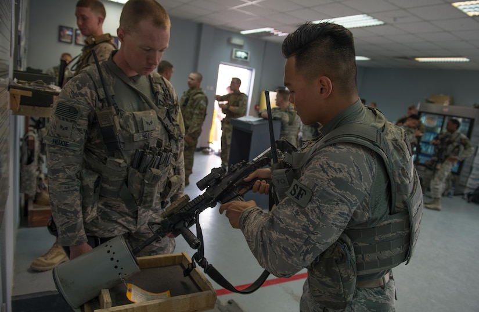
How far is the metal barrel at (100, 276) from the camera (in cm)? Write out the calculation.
Edges: (58, 291), (129, 247)
Actual size ≈ 28.2 cm
Apparent size = sqrt((129 - 58)^2 + (291 - 247)^2) = 84 px
Focal length ≈ 320 px
Distance = focal length * actual size / apparent size = 320 * 28.2 / 84 = 107.4 cm
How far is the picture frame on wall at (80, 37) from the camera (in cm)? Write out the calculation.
Edges: (79, 29), (78, 45)
Actual size ≈ 32.8 cm
Apparent size = sqrt((79 - 78)^2 + (45 - 29)^2) = 16 px
Distance = focal length * actual size / apparent size = 320 * 32.8 / 16 = 656.0 cm
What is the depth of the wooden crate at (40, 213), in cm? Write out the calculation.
Edges: (30, 199), (30, 227)
Actual size ≈ 26.7 cm
Apparent size = 227 - 199 = 28 px
Distance = focal length * actual size / apparent size = 320 * 26.7 / 28 = 305.1 cm
